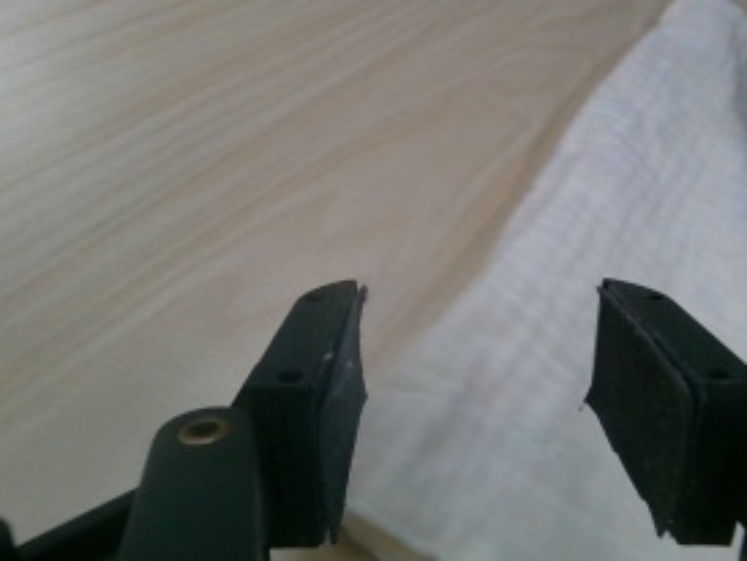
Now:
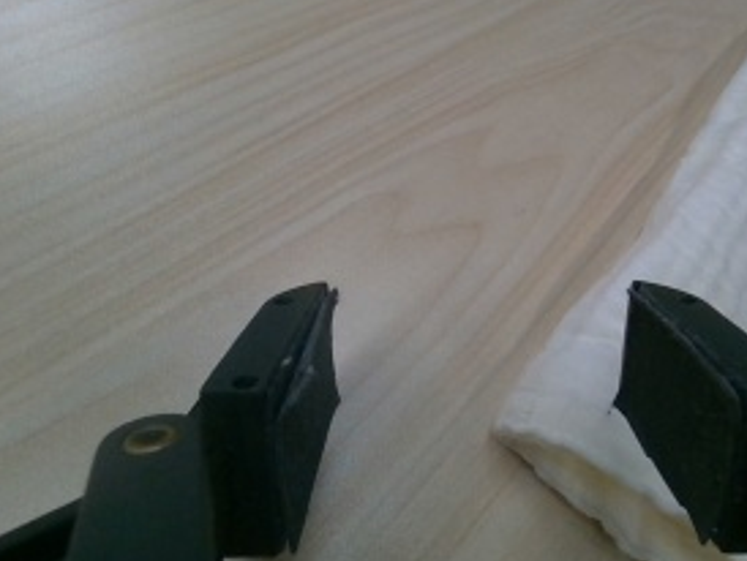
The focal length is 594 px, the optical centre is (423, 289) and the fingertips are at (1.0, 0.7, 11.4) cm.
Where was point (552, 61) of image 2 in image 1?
[402, 114]
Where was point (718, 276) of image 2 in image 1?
[541, 317]
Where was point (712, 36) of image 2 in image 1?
[569, 70]
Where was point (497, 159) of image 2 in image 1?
[341, 225]
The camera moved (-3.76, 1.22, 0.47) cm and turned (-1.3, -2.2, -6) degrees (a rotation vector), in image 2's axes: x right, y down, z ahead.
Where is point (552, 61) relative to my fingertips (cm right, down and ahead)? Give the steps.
Same point in image 1: (402, 114)
Lens distortion: small
Without the rotation = (402, 114) rotated by (1.3, 2.2, 6) degrees = (444, 99)
Parallax in x = 444 - 552 = -108 px
Pixels from centre = 444 - 423 = 21 px
Depth = (focal length * move right - pixels from centre * move ahead) / parallax = (594 * (-3.76) - 21 * 0.47) / (-108) = (-2233.44 - 9.87) / (-108) = -2243.31 / (-108) = 20.8 cm
Right of the camera = (x - centre x) * depth / focal length = (552 - 423) * 20.8 / 594 = 4.5 cm
Down from the camera = (y - centre y) * depth / focal length = (61 - 289) * 20.8 / 594 = -8.0 cm
Offset = (right, down, depth) - fingertips = (4.5, -8.0, 20.8) - (1.0, 0.7, 11.4) = (3.5, -8.7, 9.4) cm
Would closing now pinch that exact spot? no
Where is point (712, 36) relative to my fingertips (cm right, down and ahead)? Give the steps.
Same point in image 1: (569, 70)
Lens distortion: small
Without the rotation = (569, 70) rotated by (1.3, 2.2, 6) degrees = (618, 70)
Parallax in x = 618 - 712 = -94 px
Pixels from centre = 618 - 423 = 195 px
Depth = (focal length * move right - pixels from centre * move ahead) / parallax = (594 * (-3.76) - 195 * 0.47) / (-94) = (-2233.44 - 91.65) / (-94) = -2325.09 / (-94) = 24.7 cm
Right of the camera ≈ 12.2 cm
Down from the camera ≈ -10.6 cm
Offset = (right, down, depth) - fingertips = (12.2, -10.6, 24.7) - (1.0, 0.7, 11.4) = (11.2, -11.3, 13.3) cm
Would closing now pinch that exact spot? no
